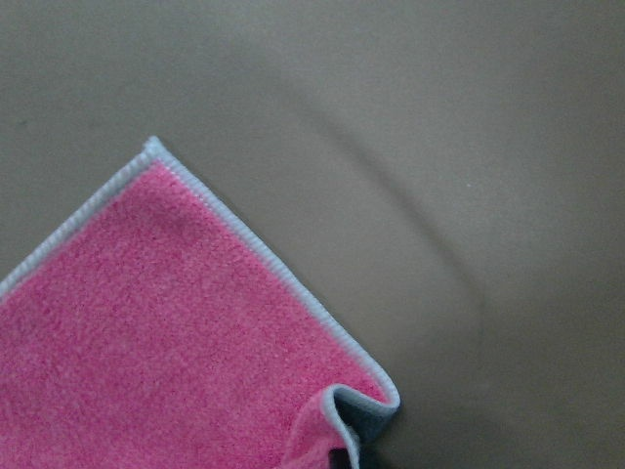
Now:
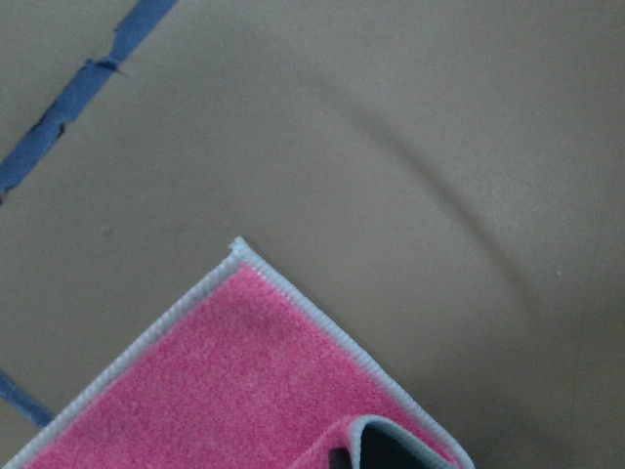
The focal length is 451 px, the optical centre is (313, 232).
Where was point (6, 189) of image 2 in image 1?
out of view
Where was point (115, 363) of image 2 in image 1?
[27, 261]
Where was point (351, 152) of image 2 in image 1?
[266, 53]
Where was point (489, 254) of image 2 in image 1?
[403, 163]
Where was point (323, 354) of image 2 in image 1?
[236, 258]
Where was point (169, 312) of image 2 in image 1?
[81, 209]
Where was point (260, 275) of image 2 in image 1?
[173, 174]
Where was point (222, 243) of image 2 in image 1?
[136, 141]
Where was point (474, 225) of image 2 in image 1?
[388, 132]
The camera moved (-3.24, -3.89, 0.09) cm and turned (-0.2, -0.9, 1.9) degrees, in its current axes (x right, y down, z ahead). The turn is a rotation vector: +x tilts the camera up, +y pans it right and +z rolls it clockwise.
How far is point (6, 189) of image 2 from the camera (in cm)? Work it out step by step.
Match in image 1: out of view, so can't triangulate
Depth: about 17.5 cm
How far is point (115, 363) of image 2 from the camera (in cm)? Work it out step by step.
Match in image 1: (27, 261)
Lens distortion: small
Corrected for the turn = (27, 261) rotated by (0.2, 0.9, -1.9) degrees = (38, 268)
Shift in y = 268 - 363 = -95 px
Pixels from centre = 268 - 232 = 36 px
Depth = (focal length * move down - pixels from centre * move ahead) / shift = (451 * (-3.89) - 36 * 0.09) / (-95) = (-1754.39 - 3.24) / (-95) = -1757.63 / (-95) = 18.5 cm
